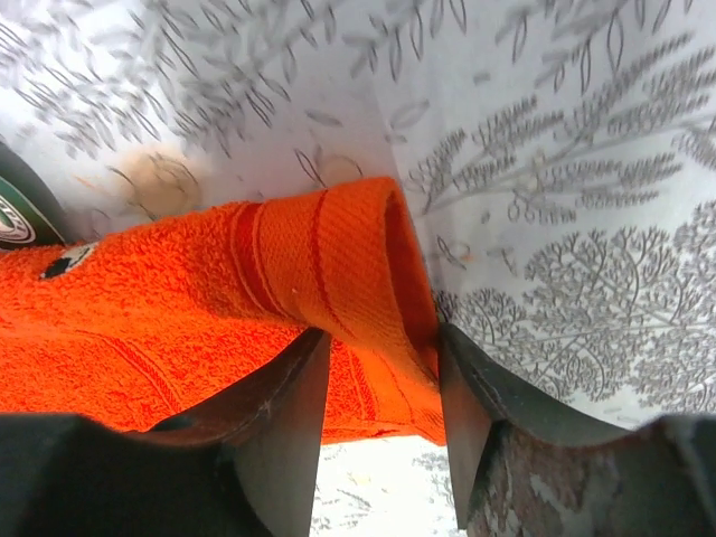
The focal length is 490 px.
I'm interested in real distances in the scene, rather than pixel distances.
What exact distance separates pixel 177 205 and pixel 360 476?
16.1 cm

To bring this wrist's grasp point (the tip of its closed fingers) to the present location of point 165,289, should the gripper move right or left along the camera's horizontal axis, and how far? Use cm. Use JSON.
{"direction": "left", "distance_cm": 5.5}

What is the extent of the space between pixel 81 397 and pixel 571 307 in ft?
0.594

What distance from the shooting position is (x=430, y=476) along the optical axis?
22.2cm

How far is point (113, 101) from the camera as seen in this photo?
0.107 metres

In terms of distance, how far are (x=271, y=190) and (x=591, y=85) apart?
0.074 m

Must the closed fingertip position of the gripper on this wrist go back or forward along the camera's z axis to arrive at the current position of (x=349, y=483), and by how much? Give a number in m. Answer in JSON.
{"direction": "forward", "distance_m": 0.087}

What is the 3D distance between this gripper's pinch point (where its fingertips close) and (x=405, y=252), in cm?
3.8

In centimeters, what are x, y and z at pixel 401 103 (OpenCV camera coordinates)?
(0.9, -3.4, 10.0)

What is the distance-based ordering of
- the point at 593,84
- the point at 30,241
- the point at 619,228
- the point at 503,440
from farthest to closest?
the point at 30,241
the point at 619,228
the point at 593,84
the point at 503,440

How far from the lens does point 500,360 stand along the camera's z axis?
0.156 meters

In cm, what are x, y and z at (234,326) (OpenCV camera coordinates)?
(-3.7, 1.7, 14.7)

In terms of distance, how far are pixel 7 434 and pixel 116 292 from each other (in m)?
0.098

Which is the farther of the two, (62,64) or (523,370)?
(523,370)

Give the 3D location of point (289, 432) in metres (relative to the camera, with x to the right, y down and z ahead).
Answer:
(-0.012, 0.029, 0.085)

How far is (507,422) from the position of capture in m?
0.071

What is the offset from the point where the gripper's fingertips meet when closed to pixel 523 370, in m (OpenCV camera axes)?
(0.048, 0.015, 0.010)

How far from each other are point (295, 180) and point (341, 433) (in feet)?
0.353

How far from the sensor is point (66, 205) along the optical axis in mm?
130

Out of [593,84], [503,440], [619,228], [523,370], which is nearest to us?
[503,440]

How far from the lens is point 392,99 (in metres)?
0.100

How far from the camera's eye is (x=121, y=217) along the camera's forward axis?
13.0 centimetres

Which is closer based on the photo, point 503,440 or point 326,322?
point 503,440

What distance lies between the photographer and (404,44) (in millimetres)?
92

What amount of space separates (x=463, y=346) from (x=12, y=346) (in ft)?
0.512

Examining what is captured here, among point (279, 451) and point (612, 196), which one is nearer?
point (279, 451)

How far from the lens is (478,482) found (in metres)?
0.078
